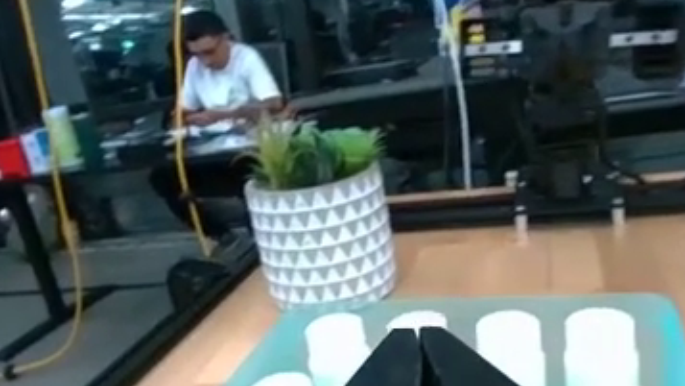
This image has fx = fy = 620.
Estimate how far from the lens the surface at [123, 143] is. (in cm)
Roughly 226.2 centimeters.

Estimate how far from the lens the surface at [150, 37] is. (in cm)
Roughly 353.9 centimeters.

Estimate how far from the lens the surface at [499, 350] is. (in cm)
Roughly 34.3 centimeters.

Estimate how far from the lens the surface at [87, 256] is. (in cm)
Roughly 384.8 centimeters.

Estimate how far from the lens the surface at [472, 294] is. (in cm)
Roughly 57.0 centimeters.

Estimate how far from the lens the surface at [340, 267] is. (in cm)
Roughly 55.9 centimeters.

